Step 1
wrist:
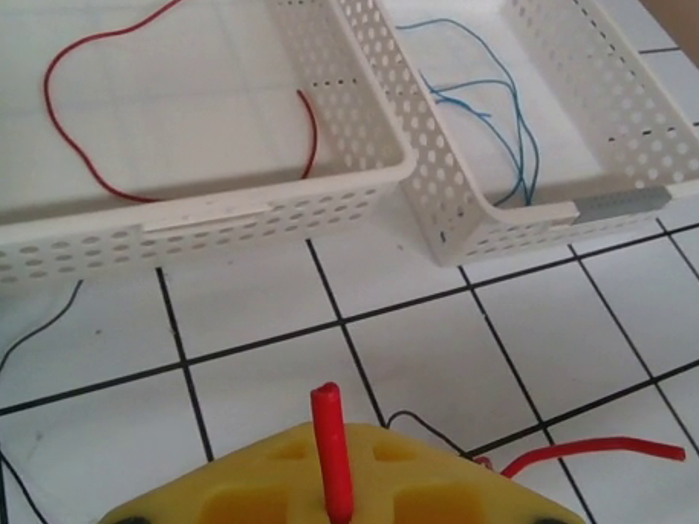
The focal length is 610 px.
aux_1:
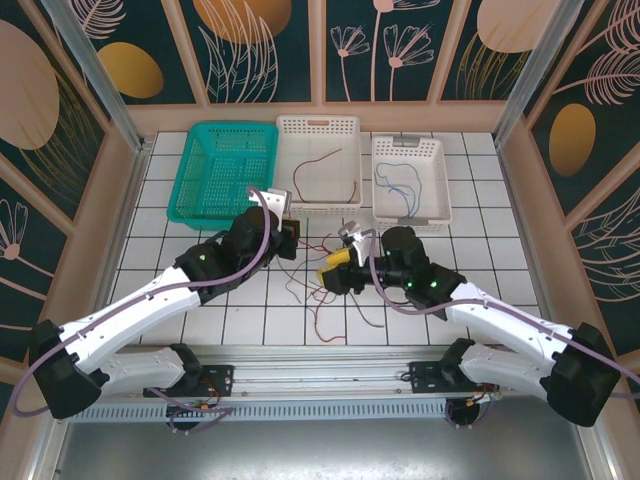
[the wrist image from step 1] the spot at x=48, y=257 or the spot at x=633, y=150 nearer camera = The spot at x=48, y=257
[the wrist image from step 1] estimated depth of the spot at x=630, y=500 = 0.38 m
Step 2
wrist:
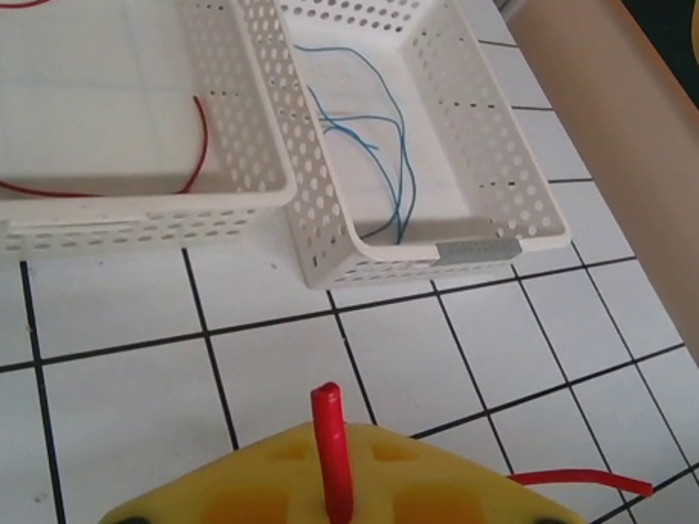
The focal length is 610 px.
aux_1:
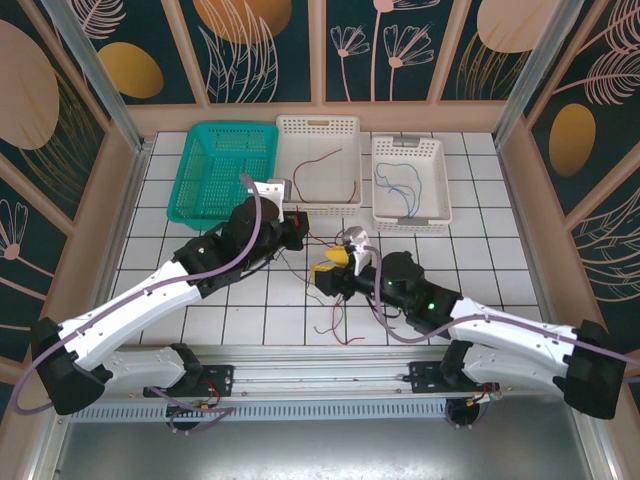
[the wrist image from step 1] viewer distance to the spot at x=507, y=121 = 0.52 m
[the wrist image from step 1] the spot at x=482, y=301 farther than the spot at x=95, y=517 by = 0.13 m
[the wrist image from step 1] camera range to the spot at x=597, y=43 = 0.51 m
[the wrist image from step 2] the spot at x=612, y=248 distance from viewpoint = 0.65 m
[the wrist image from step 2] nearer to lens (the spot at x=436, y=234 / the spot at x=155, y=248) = The spot at x=155, y=248
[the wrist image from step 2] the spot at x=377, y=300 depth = 0.47 m
